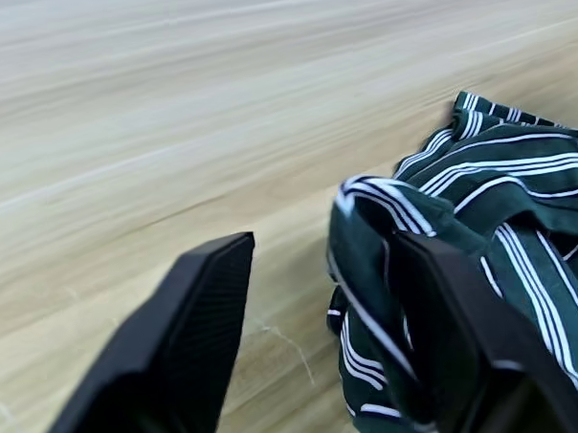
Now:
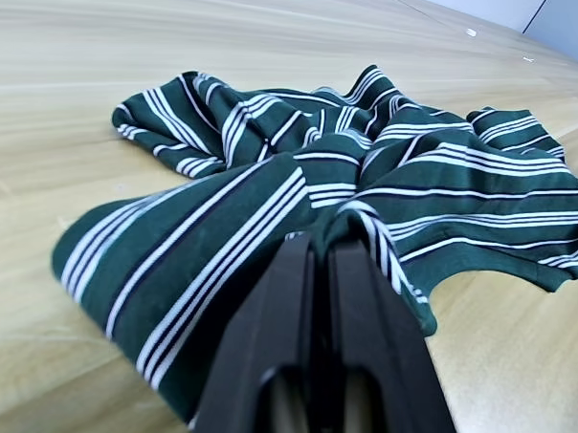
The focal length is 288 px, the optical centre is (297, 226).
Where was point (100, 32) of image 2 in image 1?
[127, 87]
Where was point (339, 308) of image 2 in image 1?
on the gripper
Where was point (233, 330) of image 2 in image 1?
on the gripper
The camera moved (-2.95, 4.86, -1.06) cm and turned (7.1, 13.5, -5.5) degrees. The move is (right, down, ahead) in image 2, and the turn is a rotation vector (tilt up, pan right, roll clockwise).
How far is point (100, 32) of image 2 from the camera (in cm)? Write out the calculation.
Same point in image 1: (127, 87)
Lens distortion: small
Corrected for the turn = (127, 87) rotated by (-7.1, -13.5, 5.5) degrees = (49, 88)
Parallax in y = 88 - 32 = 56 px
Pixels from centre = 88 - 226 = -138 px
Depth = (focal length * move down - pixels from centre * move ahead) / parallax = (288 * 4.86 - (-138) * (-1.06)) / 56 = (1399.68 - 146.28) / 56 = 1253.4 / 56 = 22.4 cm
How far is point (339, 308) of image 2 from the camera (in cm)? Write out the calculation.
Same point in image 1: it moves with the camera, so can't triangulate
Depth by eye: about 6.3 cm
